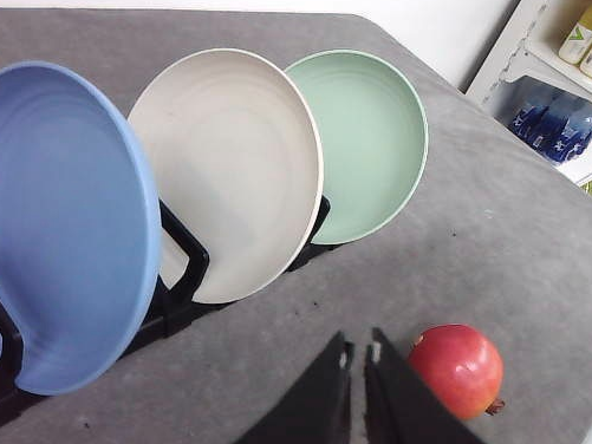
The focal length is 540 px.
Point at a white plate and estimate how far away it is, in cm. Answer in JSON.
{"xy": [226, 129], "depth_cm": 46.1}
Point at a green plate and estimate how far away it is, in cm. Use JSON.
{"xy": [368, 111], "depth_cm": 56.0}
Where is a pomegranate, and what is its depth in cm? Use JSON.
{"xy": [456, 360], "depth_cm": 44.8}
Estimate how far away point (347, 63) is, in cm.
55.1
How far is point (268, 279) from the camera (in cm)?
41.1
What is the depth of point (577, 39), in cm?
157.3
